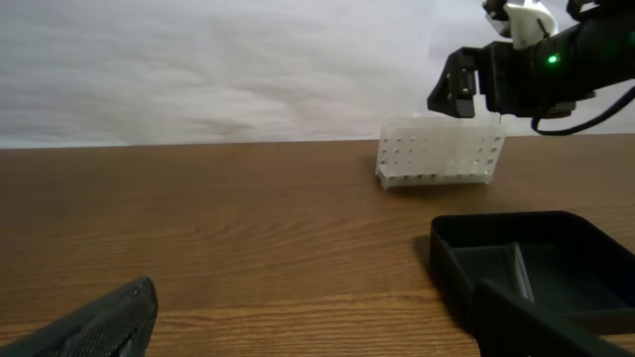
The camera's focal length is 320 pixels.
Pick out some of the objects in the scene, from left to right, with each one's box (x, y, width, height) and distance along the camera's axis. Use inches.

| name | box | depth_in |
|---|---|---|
| white perforated plastic rack | [376, 115, 129, 73] | 18.5 |
| black plastic bin | [431, 211, 204, 123] | 14.1 |

